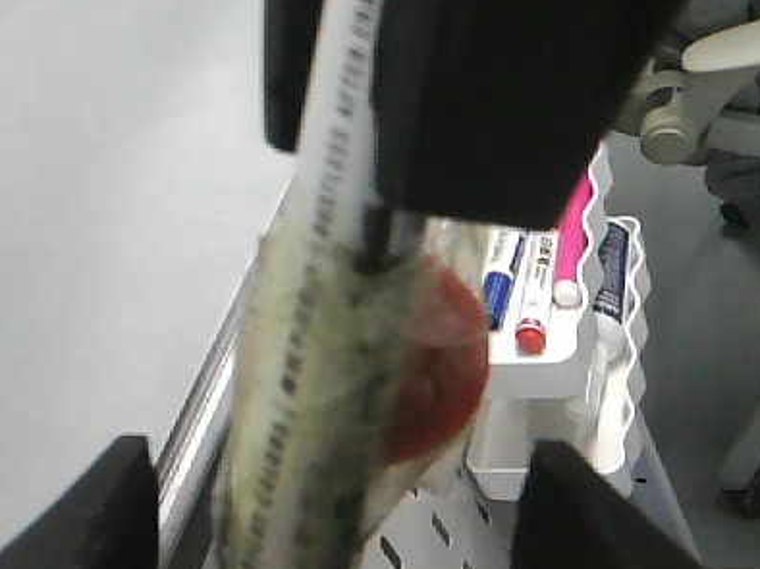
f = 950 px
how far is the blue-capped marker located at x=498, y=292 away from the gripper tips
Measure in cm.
40 cm
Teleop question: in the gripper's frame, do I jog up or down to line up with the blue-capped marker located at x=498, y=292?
down
